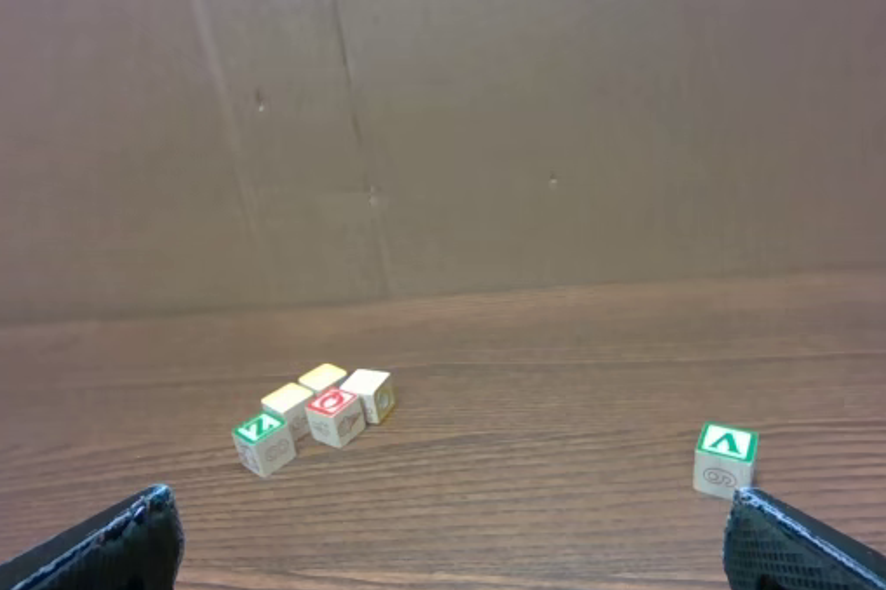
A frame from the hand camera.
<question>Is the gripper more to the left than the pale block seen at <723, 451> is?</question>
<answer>Yes.</answer>
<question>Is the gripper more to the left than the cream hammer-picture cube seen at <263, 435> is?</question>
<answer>No.</answer>
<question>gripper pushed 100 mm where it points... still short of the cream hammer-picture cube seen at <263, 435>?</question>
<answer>Yes.</answer>
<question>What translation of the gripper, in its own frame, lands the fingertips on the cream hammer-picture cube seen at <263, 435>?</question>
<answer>It's 13.1 cm left, 17.1 cm down and 24.8 cm forward in the gripper's frame.</answer>
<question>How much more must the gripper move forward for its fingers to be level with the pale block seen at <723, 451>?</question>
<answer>18.1 cm more.</answer>
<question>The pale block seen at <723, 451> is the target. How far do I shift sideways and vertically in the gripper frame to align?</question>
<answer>To line the gripper up with the pale block seen at <723, 451> in its own frame, it should move 15.1 cm right and 13.0 cm down.</answer>
